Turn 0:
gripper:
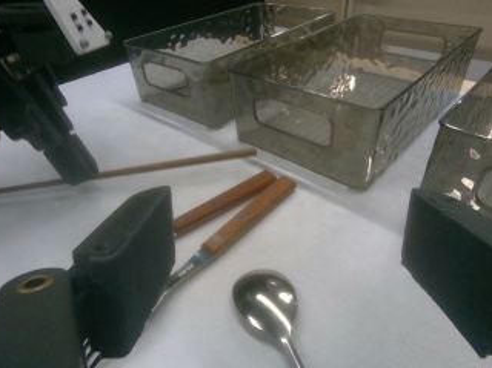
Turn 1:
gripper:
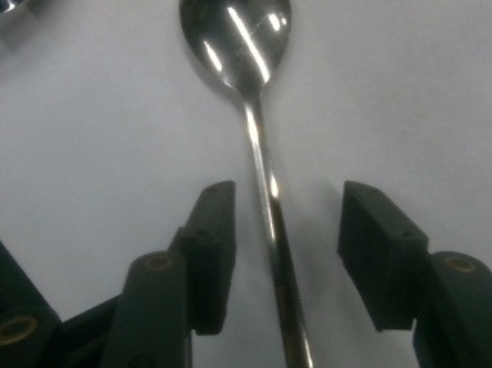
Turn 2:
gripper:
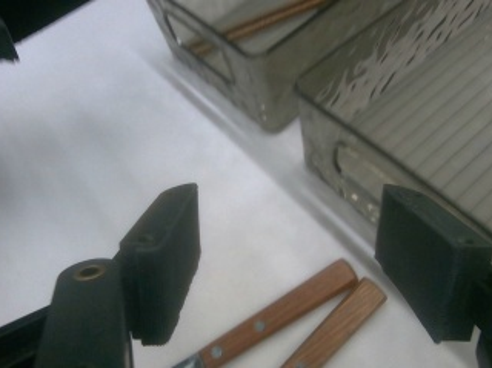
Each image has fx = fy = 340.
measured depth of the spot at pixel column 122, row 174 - 267 mm
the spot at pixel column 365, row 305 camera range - 178 mm
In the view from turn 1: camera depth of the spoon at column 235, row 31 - 112 mm
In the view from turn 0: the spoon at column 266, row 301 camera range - 202 mm
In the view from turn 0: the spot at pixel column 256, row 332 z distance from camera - 191 mm
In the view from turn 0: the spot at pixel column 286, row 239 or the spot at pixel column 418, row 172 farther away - the spot at pixel column 418, row 172
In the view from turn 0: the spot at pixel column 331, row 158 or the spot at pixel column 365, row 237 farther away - the spot at pixel column 331, row 158
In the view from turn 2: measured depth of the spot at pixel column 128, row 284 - 69 mm
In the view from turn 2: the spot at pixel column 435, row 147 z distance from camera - 223 mm
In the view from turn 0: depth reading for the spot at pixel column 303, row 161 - 303 mm
